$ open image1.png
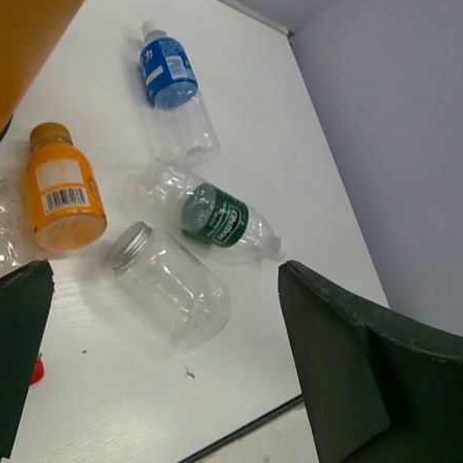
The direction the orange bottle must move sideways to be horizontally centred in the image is right.
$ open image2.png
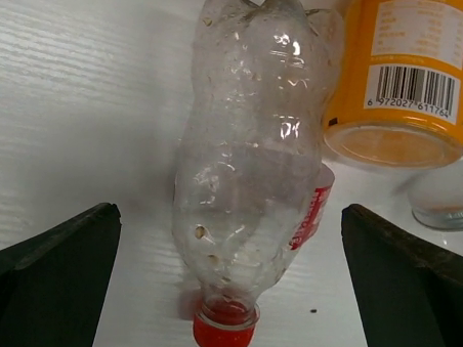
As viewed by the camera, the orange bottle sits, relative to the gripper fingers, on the right.
